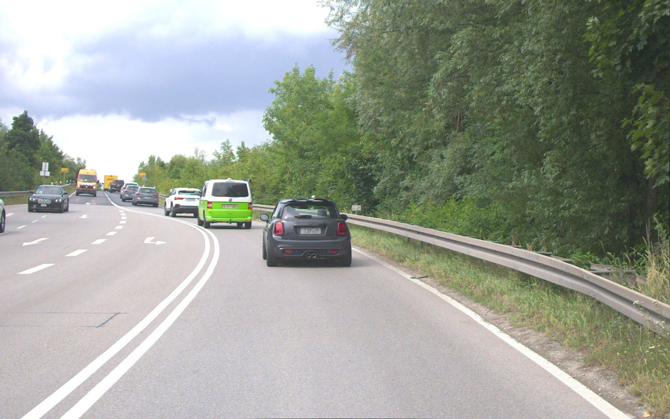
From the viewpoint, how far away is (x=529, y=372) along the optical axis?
10.2 meters

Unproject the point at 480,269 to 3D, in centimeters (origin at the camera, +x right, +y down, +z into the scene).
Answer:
(243, 106, 1972)

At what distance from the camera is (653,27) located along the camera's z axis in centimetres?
1303

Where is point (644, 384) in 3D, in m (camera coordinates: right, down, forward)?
(2.29, 1.31, 8.80)

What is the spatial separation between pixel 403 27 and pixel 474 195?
41.4 feet

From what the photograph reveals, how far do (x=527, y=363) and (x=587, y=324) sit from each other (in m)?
1.64

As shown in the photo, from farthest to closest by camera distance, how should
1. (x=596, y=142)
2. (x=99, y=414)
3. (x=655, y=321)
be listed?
(x=596, y=142), (x=655, y=321), (x=99, y=414)

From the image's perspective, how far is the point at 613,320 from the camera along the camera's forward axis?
11967 millimetres

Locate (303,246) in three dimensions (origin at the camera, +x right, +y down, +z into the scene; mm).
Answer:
(-577, 812, 23550)

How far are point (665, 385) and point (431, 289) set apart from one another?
1089 centimetres

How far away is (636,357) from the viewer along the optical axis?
9.88 m

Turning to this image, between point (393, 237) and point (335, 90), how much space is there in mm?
28888

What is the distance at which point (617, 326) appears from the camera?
38.0 ft

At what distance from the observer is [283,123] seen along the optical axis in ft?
202

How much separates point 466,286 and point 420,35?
25.3 ft

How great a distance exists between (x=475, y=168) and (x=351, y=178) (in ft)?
50.3

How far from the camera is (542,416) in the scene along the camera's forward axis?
26.7 feet

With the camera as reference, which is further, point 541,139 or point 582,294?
point 541,139

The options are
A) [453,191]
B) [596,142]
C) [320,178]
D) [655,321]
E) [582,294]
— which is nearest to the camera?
[655,321]

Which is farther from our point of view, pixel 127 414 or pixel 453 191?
pixel 453 191

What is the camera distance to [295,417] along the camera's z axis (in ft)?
26.7

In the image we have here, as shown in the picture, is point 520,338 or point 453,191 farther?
point 453,191

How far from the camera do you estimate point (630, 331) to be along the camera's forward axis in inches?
425
